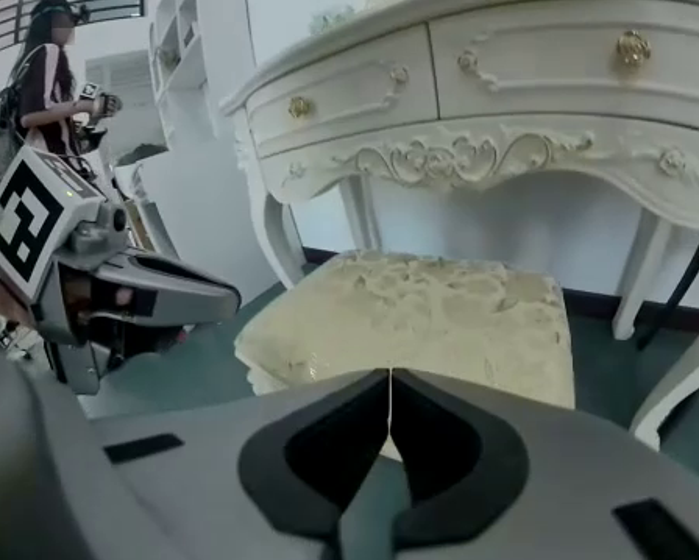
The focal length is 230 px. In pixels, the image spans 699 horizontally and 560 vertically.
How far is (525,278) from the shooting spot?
0.23 metres

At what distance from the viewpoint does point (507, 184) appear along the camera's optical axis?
53.0 centimetres

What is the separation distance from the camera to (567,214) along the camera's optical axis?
462 mm

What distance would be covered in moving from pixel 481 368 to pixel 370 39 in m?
0.37

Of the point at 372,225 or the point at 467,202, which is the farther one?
the point at 372,225

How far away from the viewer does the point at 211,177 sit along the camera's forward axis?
901mm

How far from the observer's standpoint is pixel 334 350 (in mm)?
219

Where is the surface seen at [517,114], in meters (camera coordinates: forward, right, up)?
(0.164, 0.165, 0.164)

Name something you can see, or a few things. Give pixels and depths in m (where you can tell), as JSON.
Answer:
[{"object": "white carved dressing table", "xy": [542, 64], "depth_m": 0.118}, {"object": "person", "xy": [44, 80]}, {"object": "stool", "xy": [425, 315], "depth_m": 0.222}]

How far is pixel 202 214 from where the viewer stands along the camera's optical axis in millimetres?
928

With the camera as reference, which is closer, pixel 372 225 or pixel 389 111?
pixel 389 111

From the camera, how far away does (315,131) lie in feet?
1.06

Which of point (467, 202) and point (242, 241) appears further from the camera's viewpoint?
point (242, 241)

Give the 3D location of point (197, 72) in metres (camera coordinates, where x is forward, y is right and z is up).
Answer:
(0.953, -0.931, 1.129)

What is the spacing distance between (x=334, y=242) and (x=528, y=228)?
81.1 cm

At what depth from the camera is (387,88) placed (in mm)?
232

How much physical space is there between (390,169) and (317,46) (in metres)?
0.20

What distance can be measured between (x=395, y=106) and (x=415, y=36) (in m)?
0.09
